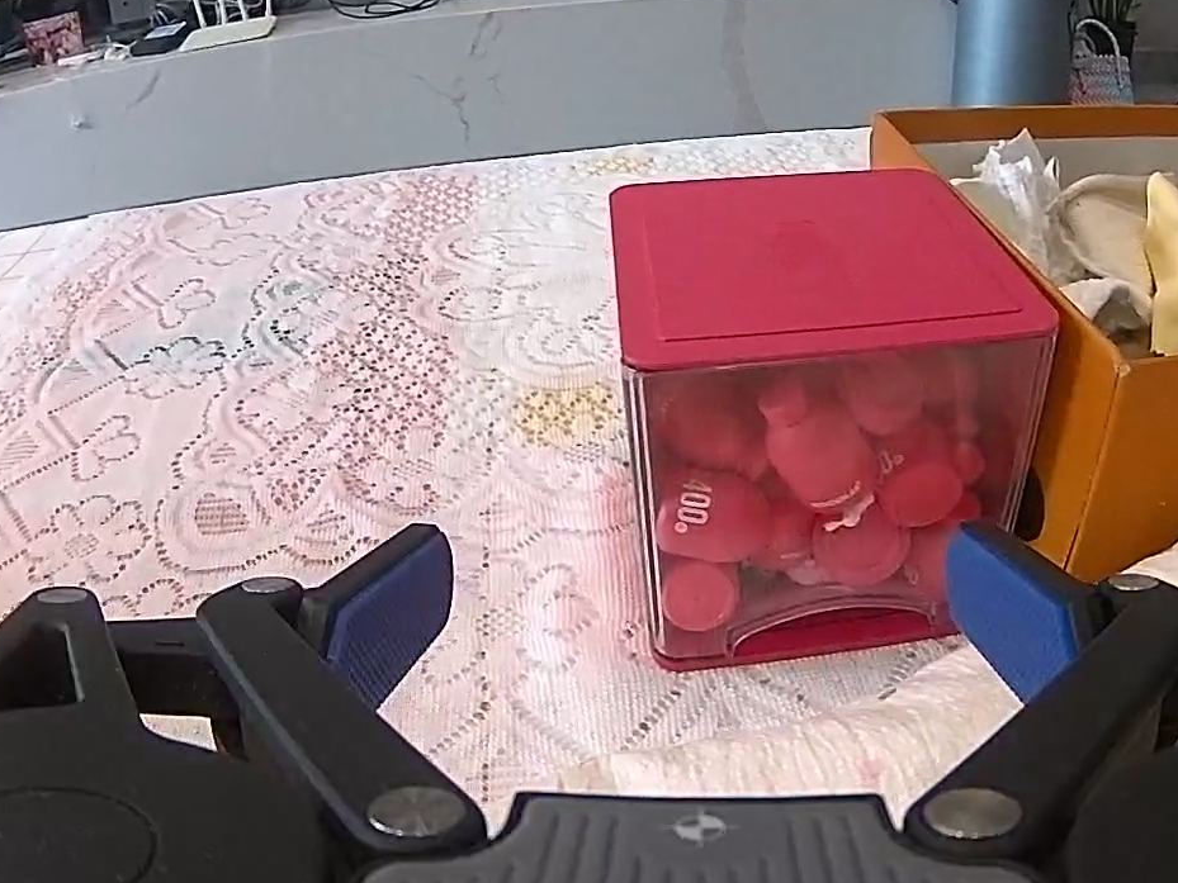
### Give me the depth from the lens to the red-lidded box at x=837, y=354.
About 23.5 centimetres from the camera.

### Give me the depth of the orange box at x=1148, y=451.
About 23.8 centimetres from the camera.

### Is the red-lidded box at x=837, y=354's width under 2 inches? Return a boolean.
False

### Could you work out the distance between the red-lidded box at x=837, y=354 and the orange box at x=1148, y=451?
Around 9.3 centimetres, point to point.

